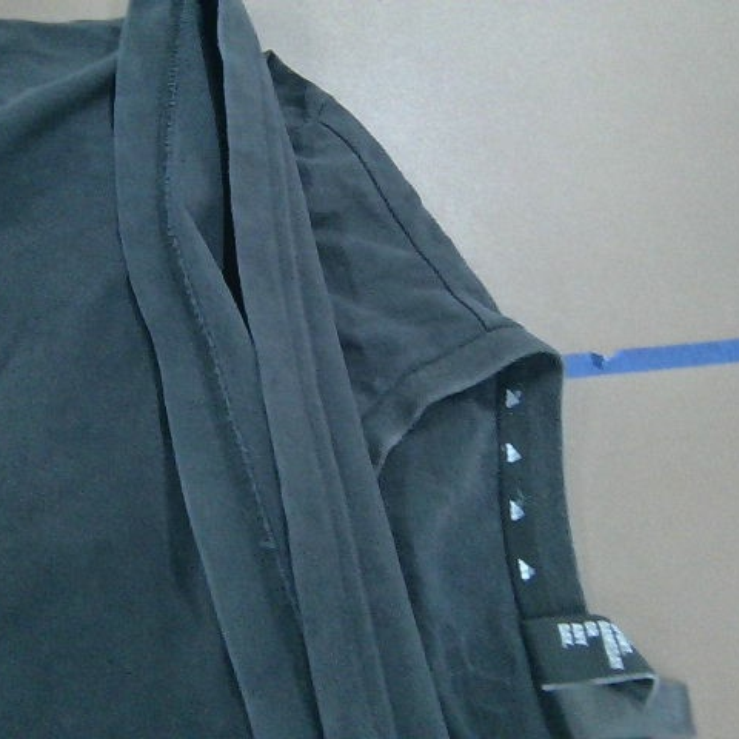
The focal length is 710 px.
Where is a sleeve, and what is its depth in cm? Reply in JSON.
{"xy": [456, 385], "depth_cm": 25.6}
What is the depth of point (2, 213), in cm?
24.8
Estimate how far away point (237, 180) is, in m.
0.266
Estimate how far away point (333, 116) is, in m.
0.288
